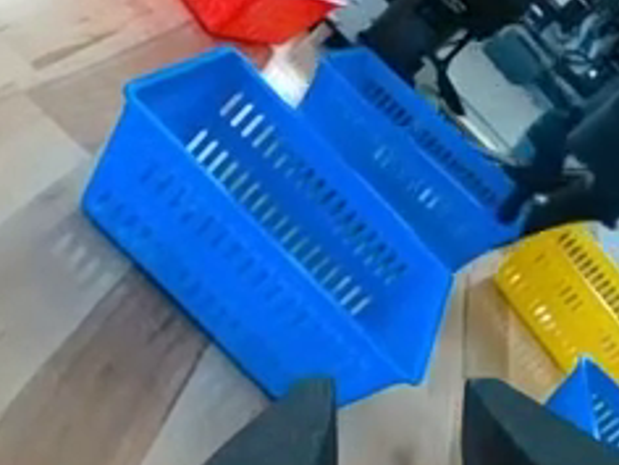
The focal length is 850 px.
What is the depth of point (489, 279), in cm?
64.1
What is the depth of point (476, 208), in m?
0.522
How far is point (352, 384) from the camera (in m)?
0.329
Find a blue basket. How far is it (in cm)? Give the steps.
Pixel: (234, 206)
Edges: (127, 98), (411, 383)
Span in the image = sqrt((411 - 127)^2 + (383 - 98)^2) = 402 px
Actual span: about 14.6 cm
Distance from the camera = focal length * actual span / span in the image = 850 * 14.6 / 402 = 30.9 cm
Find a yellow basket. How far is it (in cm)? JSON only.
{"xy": [588, 316], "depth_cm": 62.7}
